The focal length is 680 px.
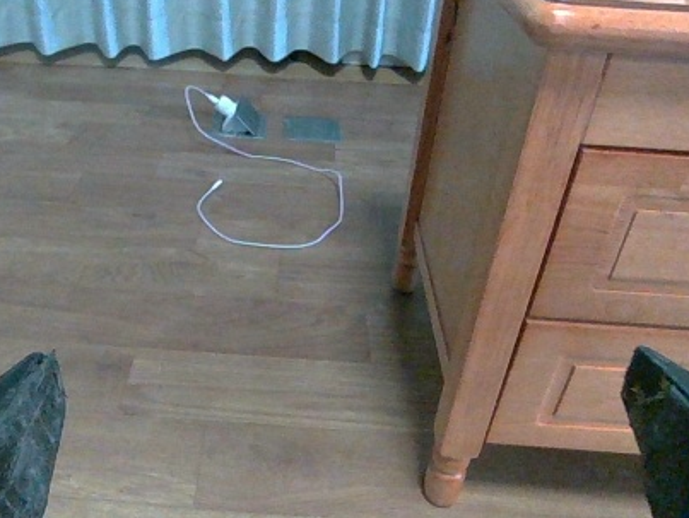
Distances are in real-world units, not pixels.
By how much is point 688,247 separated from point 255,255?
0.66 meters

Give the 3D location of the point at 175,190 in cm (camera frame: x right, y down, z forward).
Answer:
(-29.9, -12.1, 118.0)

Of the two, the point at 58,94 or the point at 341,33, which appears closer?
the point at 58,94

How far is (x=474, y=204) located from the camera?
1.985 ft

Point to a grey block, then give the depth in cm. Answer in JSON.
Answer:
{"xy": [241, 118], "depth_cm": 140.0}

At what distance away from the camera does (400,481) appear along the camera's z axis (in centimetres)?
73.7

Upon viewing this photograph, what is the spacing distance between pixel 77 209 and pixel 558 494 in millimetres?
826

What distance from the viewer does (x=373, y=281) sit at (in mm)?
1030

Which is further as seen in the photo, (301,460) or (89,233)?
(89,233)

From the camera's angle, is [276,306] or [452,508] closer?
[452,508]

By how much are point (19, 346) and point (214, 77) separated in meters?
0.99

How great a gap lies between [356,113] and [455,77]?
832 mm

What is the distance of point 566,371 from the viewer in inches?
23.05

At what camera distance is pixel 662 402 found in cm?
9.5

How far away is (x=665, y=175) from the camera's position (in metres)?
0.48

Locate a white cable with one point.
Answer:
[279, 158]

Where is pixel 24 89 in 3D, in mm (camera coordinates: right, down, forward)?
(-735, -390, 1488)

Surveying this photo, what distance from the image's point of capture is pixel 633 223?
19.79 inches

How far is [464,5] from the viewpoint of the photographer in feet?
2.28
